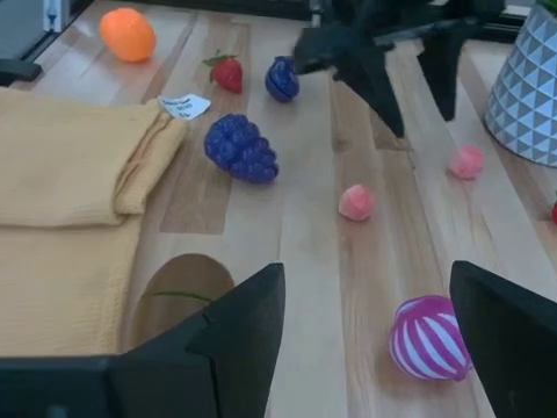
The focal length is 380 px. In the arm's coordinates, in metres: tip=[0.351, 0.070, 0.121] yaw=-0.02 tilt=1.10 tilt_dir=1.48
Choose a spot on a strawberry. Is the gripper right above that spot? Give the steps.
Strawberry: at (229, 72)
Going straight down, the gripper lands at: (315, 409)
Gap right in the picture ≈ -0.104 m
Gap up in the picture ≈ 0.314 m
Picture right, in the arm's axes = (cos(yaw), sin(yaw)) = (cos(-0.02), sin(-0.02)) = (1.000, -0.020)
Picture up, in the arm's axes = (-sin(yaw), cos(yaw)) = (0.020, 1.000)
Move = gap right × picture right + gap up × picture up = -0.104 × (1.000, -0.020) + 0.314 × (0.020, 1.000) = (-0.098, 0.316) m
Target = tip + move = (0.351, 0.070) + (-0.098, 0.316) = (0.253, 0.386) m
Distance to move = √((-0.098)² + 0.316²) = 0.331 m
Lined up (within 0.02 m)? 0.331 ≥ 0.02, so no
